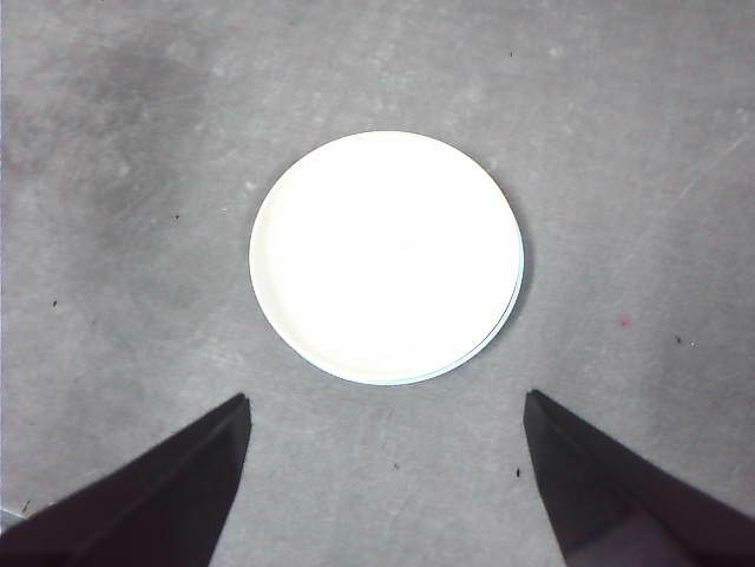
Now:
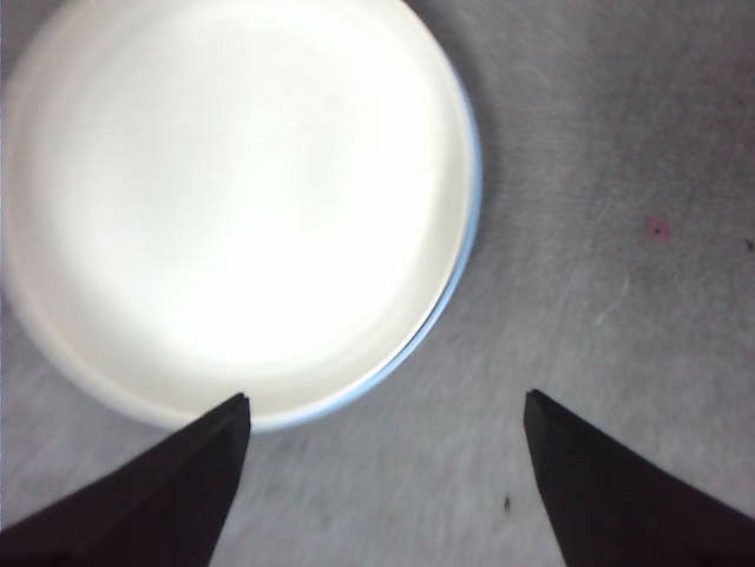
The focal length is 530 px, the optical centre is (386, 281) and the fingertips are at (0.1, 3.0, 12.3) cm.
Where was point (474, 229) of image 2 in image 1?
[517, 298]
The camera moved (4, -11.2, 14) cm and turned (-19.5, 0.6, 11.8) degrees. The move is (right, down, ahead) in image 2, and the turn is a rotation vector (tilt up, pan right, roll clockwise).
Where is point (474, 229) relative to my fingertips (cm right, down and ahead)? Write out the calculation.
Same point in image 1: (517, 298)
Lens distortion: small
Without the rotation = (517, 298) rotated by (19.5, -0.6, -11.8) degrees = (500, 85)
Shift in y = 85 - 229 = -144 px
Pixels from centre = 85 - 281 = -196 px
Depth = (focal length × move down - pixels from centre × move ahead) / shift = (530 × (-11.2) - (-196) × 14) / (-144) = (-5936 - (-2744)) / (-144) = -3192 / (-144) = 22.2 cm
Right of the camera = (x - centre x) × depth / focal length = (474 - 386) × 22.2 / 530 = 3.7 cm
Down from the camera = (y - centre y) × depth / focal length = (229 - 281) × 22.2 / 530 = -2.2 cm
Offset = (right, down, depth) - fingertips = (3.7, -2.2, 22.2) - (0.1, 3.0, 12.3) = (3.6, -5.2, 9.9) cm
Is that point where the fingertips would close? no
